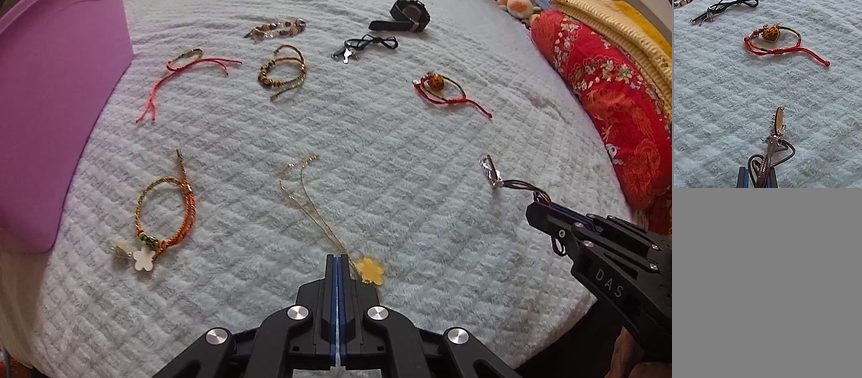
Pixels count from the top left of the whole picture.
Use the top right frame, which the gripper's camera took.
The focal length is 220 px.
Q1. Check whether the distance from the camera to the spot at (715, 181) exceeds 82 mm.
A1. yes

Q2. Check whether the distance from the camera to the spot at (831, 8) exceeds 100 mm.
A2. yes

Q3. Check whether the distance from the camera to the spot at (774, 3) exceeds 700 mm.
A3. no

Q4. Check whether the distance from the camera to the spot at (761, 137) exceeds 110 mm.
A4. yes

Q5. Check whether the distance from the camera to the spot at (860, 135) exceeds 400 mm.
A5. no

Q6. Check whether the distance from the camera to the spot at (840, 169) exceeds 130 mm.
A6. yes

